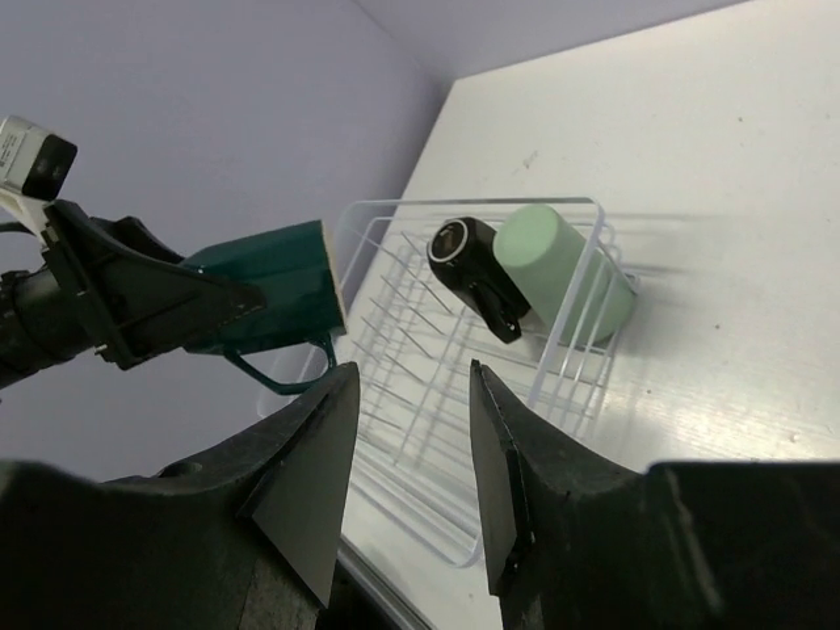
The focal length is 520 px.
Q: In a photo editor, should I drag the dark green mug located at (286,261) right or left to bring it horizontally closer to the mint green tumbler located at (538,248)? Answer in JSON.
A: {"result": "right"}
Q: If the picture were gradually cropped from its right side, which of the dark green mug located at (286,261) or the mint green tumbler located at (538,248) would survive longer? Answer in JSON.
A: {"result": "the dark green mug"}
